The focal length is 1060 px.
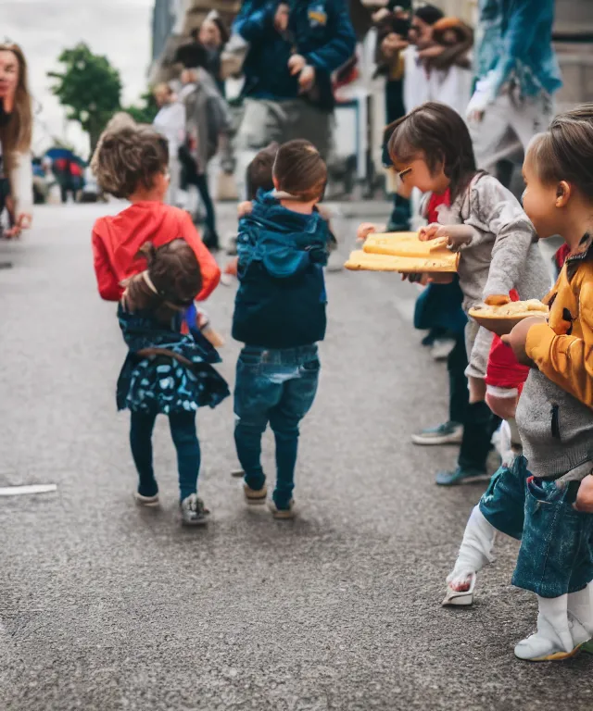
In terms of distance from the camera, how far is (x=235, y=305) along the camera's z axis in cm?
430

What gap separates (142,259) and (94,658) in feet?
5.83

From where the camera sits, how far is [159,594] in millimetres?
3621

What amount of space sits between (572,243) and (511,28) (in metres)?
3.81

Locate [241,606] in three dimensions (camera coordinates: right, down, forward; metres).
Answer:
(-0.18, 0.84, 3.52)

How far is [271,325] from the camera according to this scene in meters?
4.20

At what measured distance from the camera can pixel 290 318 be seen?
419 cm

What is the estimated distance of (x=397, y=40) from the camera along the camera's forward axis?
9430 millimetres

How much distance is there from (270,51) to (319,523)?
17.9ft

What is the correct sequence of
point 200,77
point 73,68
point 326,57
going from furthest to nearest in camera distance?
point 73,68, point 200,77, point 326,57

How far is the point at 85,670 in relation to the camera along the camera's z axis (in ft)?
10.1

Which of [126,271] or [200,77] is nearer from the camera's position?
[126,271]

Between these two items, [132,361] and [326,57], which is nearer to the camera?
[132,361]

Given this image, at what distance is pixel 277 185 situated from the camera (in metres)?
4.16

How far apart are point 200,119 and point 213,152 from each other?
1.13 feet

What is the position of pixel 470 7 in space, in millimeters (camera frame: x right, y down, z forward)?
(2053, -4112, 12516)

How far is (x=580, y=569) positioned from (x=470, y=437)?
5.79ft

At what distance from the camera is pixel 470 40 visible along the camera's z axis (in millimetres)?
8258

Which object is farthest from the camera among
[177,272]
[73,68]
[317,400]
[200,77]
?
[73,68]

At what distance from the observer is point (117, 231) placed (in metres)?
4.36

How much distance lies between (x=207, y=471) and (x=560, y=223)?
2594 mm

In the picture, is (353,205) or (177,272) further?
(353,205)

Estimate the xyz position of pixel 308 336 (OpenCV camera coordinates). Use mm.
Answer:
(47, -76, 4254)
